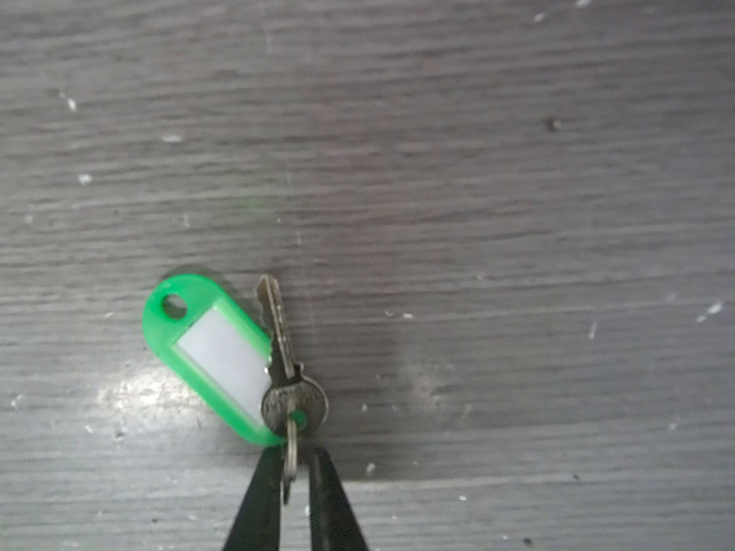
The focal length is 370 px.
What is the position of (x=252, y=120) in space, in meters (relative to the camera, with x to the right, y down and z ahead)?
(-0.024, -0.030, 0.072)

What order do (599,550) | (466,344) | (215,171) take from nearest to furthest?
1. (215,171)
2. (466,344)
3. (599,550)

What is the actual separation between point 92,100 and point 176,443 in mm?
81

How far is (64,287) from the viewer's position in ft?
0.244

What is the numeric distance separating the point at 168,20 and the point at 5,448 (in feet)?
0.362

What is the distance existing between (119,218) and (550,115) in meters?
0.094

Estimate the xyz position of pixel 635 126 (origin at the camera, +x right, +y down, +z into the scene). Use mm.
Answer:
(53, -29, 86)

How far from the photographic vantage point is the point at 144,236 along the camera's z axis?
0.074m

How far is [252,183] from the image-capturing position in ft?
0.247

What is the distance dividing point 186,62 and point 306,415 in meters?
0.080

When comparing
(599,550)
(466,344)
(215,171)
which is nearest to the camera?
(215,171)

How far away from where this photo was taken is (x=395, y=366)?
9.3 centimetres

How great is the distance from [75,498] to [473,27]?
0.146 metres

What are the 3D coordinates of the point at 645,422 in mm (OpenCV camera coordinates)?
(67, 34, 108)

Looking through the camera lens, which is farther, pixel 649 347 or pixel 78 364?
pixel 649 347

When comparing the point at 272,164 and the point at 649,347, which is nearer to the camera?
the point at 272,164

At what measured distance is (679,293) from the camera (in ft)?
0.323

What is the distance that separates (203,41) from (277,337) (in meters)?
0.062

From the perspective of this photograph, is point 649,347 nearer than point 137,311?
No

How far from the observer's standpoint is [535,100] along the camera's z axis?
0.265ft

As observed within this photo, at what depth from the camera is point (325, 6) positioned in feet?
0.225

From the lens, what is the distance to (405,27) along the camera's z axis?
72mm

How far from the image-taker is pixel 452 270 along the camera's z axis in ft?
0.290
